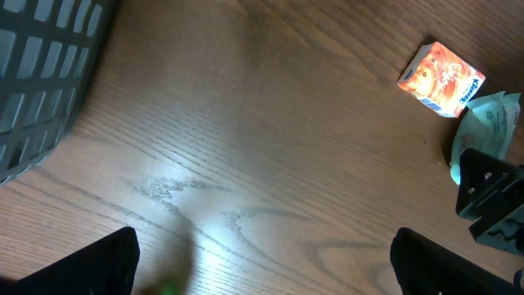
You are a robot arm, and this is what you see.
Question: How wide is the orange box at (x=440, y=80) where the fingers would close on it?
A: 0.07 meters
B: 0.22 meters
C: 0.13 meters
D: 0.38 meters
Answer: A

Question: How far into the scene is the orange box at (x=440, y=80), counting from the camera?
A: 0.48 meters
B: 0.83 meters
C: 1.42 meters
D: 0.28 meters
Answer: D

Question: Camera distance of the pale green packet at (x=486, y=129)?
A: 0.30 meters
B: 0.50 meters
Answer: A

